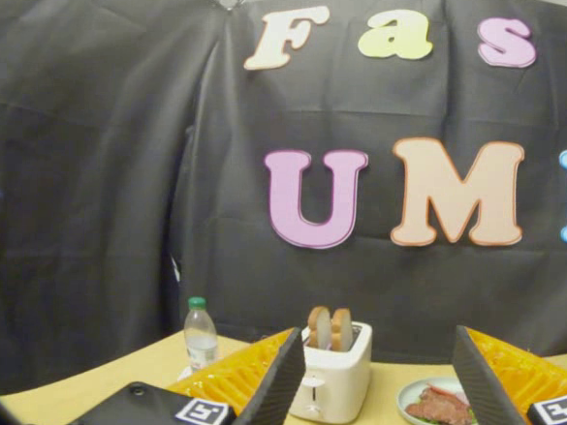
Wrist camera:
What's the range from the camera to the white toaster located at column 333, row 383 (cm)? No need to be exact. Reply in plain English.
In this image, the depth of the white toaster located at column 333, row 383 is roughly 41cm.
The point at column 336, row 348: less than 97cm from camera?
Yes.
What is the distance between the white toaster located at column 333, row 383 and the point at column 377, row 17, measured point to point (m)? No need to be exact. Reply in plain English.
The white toaster located at column 333, row 383 and the point at column 377, row 17 are 1.14m apart.
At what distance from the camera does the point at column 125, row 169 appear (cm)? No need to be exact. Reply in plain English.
The point at column 125, row 169 is at a depth of 93cm.
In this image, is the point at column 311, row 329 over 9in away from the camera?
Yes.
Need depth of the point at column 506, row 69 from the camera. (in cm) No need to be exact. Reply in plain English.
The distance from the camera to the point at column 506, row 69 is 66cm.
